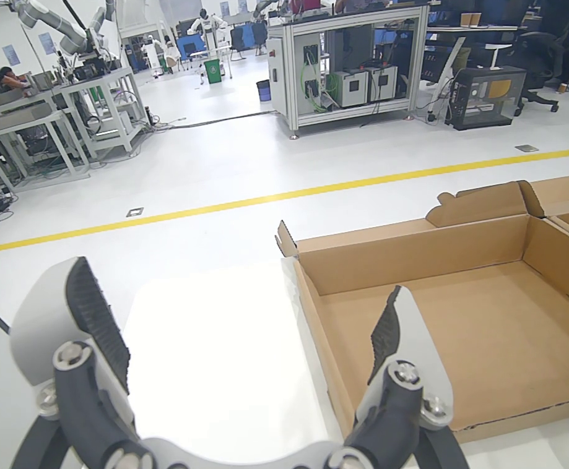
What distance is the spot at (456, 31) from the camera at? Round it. approximately 9 feet
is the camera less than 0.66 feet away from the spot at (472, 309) no
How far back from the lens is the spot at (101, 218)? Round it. approximately 7 feet
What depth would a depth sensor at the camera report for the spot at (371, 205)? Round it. approximately 6 feet
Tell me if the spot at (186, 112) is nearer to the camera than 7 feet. no
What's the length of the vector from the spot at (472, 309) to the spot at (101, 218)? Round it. approximately 8 feet
